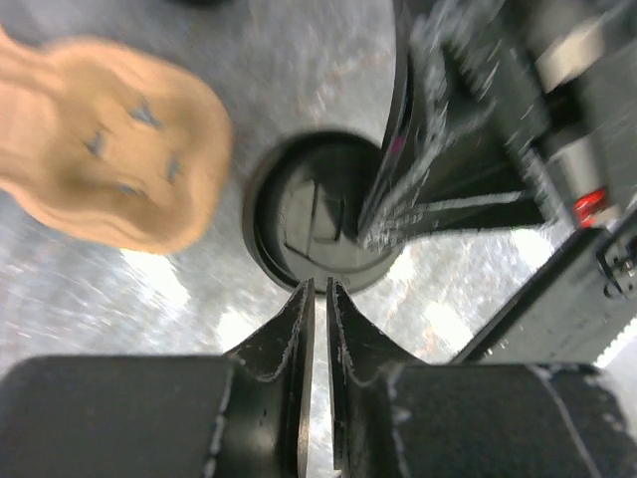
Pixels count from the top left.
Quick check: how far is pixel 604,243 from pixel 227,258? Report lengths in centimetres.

Best guess: 36.3cm.

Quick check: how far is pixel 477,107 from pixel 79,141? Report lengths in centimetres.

Best guess: 22.2cm.

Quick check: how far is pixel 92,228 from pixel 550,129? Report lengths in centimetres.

Best guess: 21.7cm.

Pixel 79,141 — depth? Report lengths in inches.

That's 8.8in.

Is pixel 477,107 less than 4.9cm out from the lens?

no

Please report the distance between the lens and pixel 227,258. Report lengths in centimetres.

It's roughly 28.0cm from the lens.

